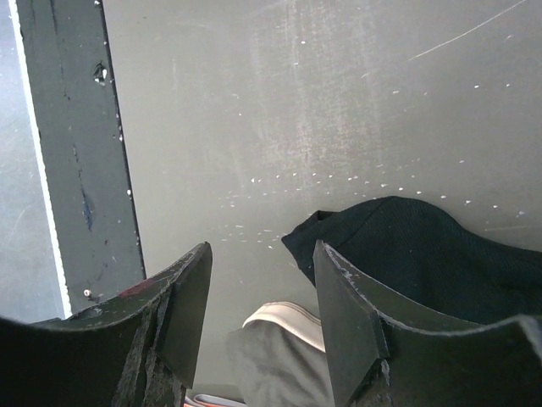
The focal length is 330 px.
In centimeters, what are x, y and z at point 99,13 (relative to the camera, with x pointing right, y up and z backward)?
(-16.7, 18.8, -32.0)

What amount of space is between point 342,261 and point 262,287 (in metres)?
0.173

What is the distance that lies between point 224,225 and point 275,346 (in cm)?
10.9

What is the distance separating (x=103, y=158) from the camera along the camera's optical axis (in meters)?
0.335

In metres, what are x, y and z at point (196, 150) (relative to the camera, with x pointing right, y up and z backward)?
(-0.066, 0.049, -0.294)

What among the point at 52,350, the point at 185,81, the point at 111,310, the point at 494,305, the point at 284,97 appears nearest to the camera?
the point at 52,350

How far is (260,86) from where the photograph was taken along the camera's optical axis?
26.4 centimetres

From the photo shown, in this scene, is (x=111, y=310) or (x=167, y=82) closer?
(x=111, y=310)

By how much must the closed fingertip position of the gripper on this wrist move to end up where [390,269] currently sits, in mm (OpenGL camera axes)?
(84, -22, -71)

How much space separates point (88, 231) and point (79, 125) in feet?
0.362

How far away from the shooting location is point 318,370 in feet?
0.732

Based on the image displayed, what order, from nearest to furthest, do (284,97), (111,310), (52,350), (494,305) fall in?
(52,350), (111,310), (494,305), (284,97)

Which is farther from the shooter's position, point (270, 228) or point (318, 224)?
point (270, 228)

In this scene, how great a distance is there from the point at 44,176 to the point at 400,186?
1.215 feet

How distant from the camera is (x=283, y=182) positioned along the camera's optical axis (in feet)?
0.869

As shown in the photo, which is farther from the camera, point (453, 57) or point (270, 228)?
point (270, 228)

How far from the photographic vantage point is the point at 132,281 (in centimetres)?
33.8

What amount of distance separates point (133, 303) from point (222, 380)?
0.267 meters

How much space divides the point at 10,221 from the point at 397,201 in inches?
17.36

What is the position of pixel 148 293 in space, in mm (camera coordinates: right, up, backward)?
(-33, -23, -88)

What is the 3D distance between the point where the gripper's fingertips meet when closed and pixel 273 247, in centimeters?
12.6

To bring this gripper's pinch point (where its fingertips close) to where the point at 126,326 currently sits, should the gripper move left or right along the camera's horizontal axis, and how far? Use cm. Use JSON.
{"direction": "left", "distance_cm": 2.4}

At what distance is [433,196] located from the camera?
223mm

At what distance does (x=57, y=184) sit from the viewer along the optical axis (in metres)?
0.360

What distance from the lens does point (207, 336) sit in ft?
1.018

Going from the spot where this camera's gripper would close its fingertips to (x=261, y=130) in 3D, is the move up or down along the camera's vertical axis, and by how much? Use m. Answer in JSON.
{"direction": "up", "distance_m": 0.081}

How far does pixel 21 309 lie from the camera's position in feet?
1.345
